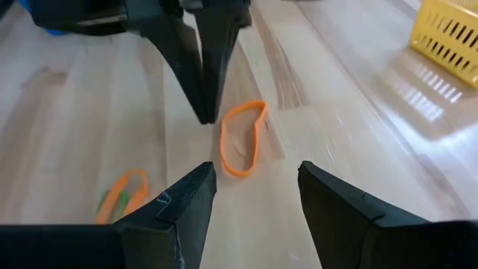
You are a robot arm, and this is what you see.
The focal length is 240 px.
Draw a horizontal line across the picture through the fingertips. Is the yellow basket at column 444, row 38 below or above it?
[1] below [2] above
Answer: 2
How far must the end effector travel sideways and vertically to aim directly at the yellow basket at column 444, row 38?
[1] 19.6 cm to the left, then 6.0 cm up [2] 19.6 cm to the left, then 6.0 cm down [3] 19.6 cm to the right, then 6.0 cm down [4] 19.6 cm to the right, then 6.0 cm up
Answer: 4
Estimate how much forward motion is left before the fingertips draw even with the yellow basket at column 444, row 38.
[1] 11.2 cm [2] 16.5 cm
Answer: 2
